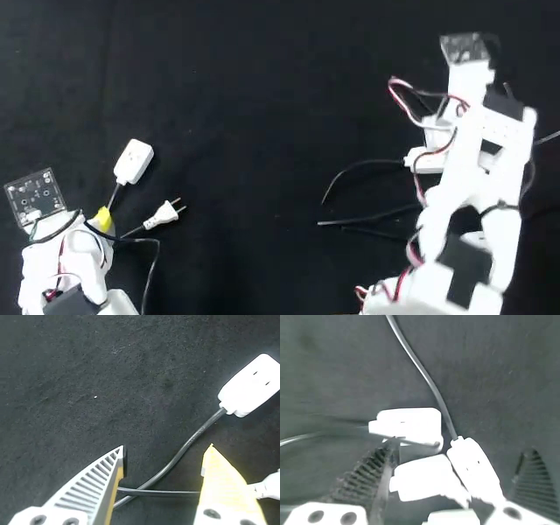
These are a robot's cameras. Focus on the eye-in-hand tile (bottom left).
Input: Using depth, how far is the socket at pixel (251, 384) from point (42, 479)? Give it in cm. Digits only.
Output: 18.6
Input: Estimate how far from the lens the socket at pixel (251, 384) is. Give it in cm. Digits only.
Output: 15.5
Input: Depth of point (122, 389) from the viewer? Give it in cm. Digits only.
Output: 18.5
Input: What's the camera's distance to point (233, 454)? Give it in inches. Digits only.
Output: 6.3
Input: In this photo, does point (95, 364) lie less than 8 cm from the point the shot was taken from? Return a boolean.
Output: false
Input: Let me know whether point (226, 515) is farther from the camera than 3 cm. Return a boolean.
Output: true
